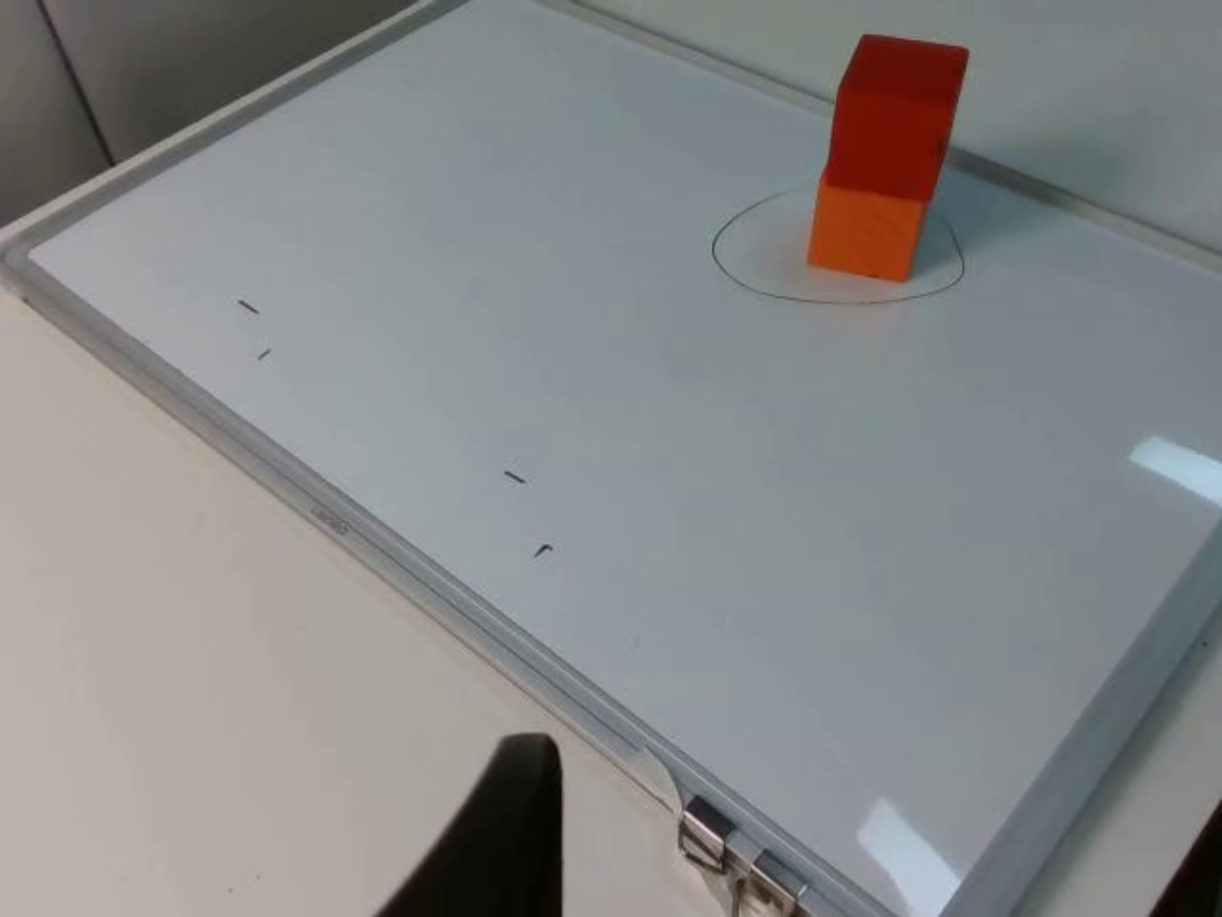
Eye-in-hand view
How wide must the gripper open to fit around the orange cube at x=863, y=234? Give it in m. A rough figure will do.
0.05 m.
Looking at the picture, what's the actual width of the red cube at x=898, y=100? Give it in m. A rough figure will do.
0.05 m.
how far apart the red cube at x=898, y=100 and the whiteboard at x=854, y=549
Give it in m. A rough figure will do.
0.20 m.
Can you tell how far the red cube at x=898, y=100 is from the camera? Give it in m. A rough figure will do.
0.51 m.
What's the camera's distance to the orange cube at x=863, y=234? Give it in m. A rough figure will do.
0.56 m.
